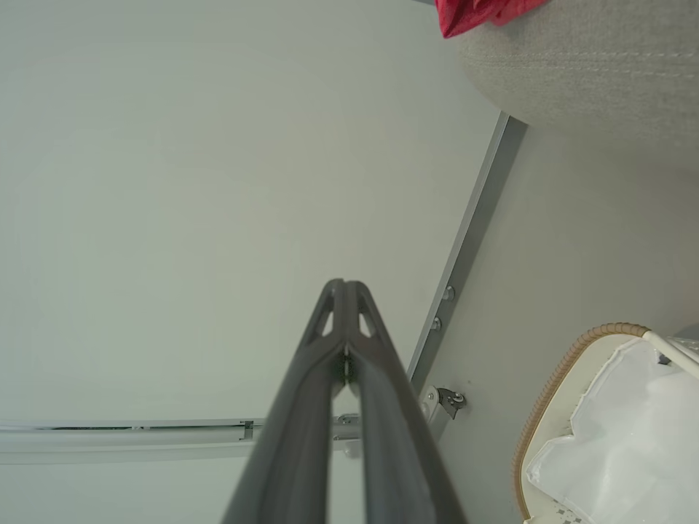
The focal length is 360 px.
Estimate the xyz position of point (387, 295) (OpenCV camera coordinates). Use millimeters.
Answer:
(88, 77, 834)

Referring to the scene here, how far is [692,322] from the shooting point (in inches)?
16.66

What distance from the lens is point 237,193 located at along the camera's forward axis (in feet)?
2.156

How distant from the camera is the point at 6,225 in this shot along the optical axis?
581 mm

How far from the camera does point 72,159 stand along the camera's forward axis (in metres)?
0.564

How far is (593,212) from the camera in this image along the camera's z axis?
57.5 cm

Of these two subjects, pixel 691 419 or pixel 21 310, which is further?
pixel 21 310

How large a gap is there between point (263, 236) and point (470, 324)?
20.78 inches

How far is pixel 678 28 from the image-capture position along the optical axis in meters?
0.150

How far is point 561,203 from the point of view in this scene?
2.100 ft

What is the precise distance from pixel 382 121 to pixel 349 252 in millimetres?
258

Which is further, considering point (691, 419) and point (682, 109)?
point (691, 419)

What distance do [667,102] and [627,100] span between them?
25mm

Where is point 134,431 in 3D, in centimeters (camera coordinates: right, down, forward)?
(-54.9, 43.2, 84.5)

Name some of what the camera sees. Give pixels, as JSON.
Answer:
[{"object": "clothing", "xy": [486, 12]}]

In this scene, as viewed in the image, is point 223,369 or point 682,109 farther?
point 223,369

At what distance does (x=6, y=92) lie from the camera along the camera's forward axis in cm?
50.2

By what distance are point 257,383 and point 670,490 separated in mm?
787
